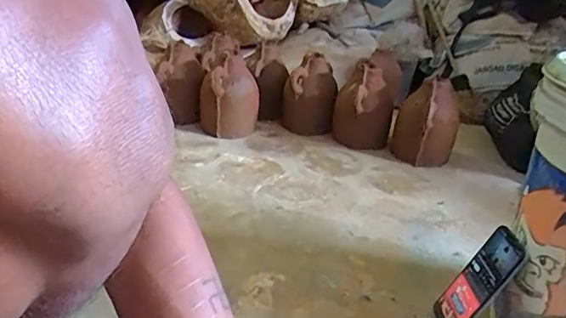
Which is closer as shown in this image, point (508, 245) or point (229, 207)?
point (508, 245)

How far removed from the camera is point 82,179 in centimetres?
16.6

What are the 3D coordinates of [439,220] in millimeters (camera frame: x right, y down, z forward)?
(306, 120, 950)

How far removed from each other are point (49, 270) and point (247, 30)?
1460mm

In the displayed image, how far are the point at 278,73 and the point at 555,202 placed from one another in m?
0.923

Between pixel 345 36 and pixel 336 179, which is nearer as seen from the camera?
pixel 336 179

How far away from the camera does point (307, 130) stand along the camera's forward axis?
127.4cm

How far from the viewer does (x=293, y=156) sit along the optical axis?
1145 millimetres

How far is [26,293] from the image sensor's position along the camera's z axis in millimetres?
221

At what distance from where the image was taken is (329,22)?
172.1cm

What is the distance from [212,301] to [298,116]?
0.960 meters

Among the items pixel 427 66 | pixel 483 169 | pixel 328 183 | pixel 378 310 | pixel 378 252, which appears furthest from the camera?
pixel 427 66

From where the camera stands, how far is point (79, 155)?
16.1 centimetres

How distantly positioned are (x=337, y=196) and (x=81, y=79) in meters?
0.855

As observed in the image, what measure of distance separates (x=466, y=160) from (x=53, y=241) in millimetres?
1152

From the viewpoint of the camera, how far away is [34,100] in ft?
0.488

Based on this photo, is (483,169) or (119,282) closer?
(119,282)

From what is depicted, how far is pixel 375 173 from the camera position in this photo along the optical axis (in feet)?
3.518

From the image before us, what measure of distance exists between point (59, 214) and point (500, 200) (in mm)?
983

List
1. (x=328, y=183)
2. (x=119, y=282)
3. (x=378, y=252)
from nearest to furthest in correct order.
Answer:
(x=119, y=282), (x=378, y=252), (x=328, y=183)

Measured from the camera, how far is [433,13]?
67.27 inches

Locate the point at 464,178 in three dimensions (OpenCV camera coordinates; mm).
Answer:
(400, 44, 1072)

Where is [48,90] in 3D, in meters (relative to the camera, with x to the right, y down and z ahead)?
(-0.073, -0.021, 0.152)
